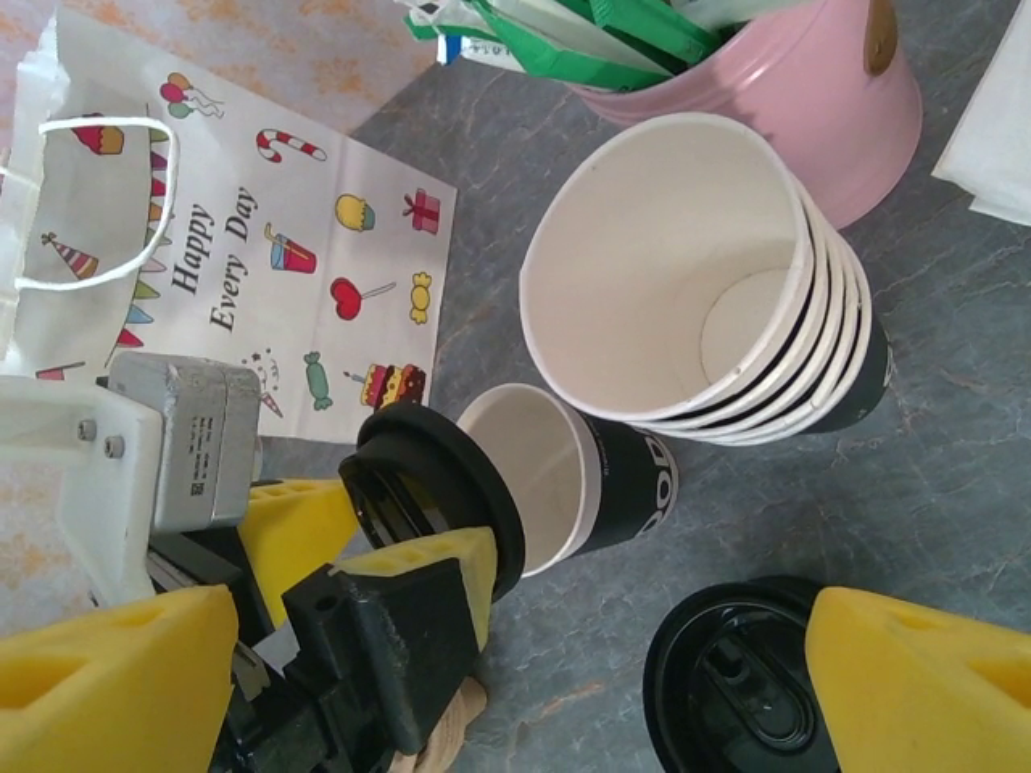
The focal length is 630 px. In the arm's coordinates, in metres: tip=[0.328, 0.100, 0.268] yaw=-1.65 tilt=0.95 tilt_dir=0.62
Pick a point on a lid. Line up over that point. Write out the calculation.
Lid: at (432, 491)
Going straight down, the gripper lands at: (908, 550)
Gap right in the picture: about -0.112 m
Gap up in the picture: about 0.024 m
Picture right, in the arm's axes = (cos(yaw), sin(yaw)) = (cos(-1.65), sin(-1.65)) = (-0.079, -0.997)
Picture up, in the arm's axes = (-sin(yaw), cos(yaw)) = (0.997, -0.079)
Move = gap right * picture right + gap up * picture up = -0.112 * (-0.079, -0.997) + 0.024 * (0.997, -0.079) = (0.033, 0.110) m
New position = tip + move = (0.328, 0.100) + (0.033, 0.110) = (0.361, 0.210) m
Length of the move = sqrt(0.033^2 + 0.110^2) = 0.115 m
Lined up before the move (within 0.02 m)? 0.115 >= 0.02, so no
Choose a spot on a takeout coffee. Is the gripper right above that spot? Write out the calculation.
Takeout coffee: at (632, 467)
Going straight down, the gripper lands at: (908, 550)
Gap right in the picture: about -0.098 m
Gap up in the picture: about 0.038 m
Picture right, in the arm's axes = (cos(yaw), sin(yaw)) = (cos(-1.65), sin(-1.65)) = (-0.079, -0.997)
Picture up, in the arm's axes = (-sin(yaw), cos(yaw)) = (0.997, -0.079)
Move = gap right * picture right + gap up * picture up = -0.098 * (-0.079, -0.997) + 0.038 * (0.997, -0.079) = (0.046, 0.095) m
New position = tip + move = (0.328, 0.100) + (0.046, 0.095) = (0.374, 0.195) m
Length of the move = sqrt(0.046^2 + 0.095^2) = 0.106 m
Lined up (within 0.02 m)? 0.106 >= 0.02, so no
